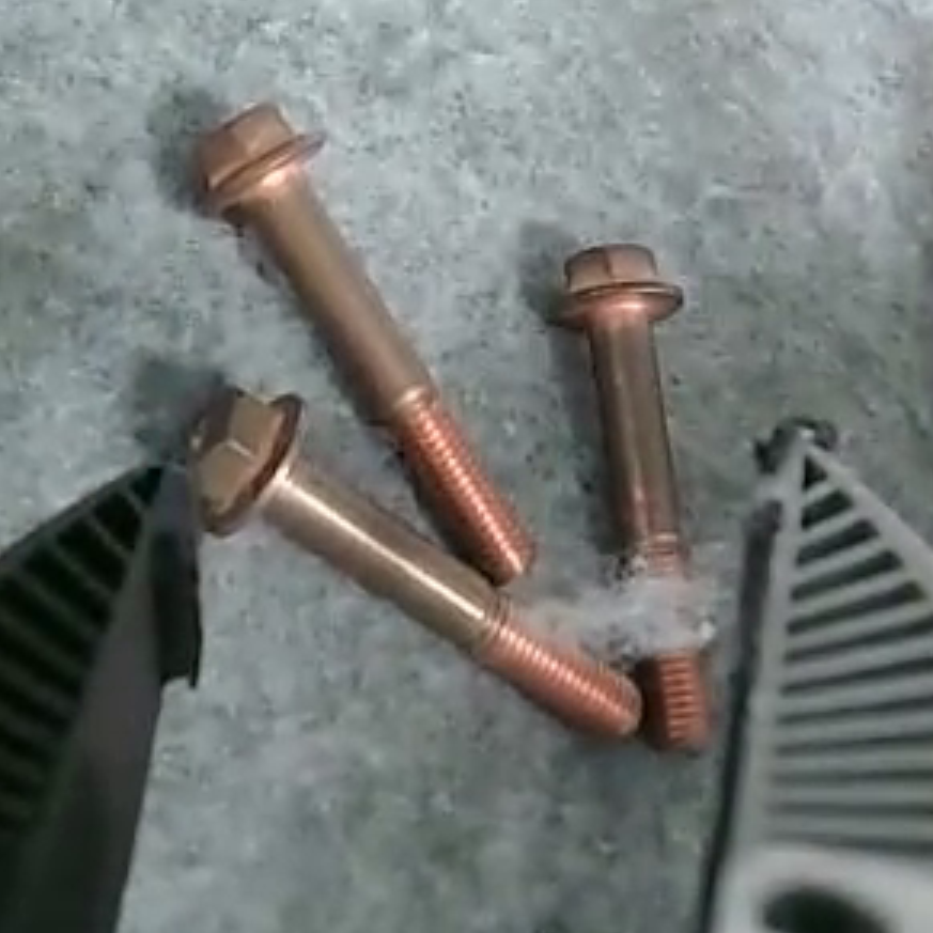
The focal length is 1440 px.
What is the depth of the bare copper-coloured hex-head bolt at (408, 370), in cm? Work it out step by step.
Physical size: about 7.6 cm
Opposite edges: (226, 124), (525, 529)
Apparent size = sqrt((525 - 226)^2 + (529 - 124)^2) = 503 px
Distance = focal length * physical size / apparent size = 1440 * 7.6 / 503 = 21.8 cm
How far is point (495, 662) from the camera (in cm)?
20.6
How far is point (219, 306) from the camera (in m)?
0.215
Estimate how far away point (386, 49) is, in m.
0.257
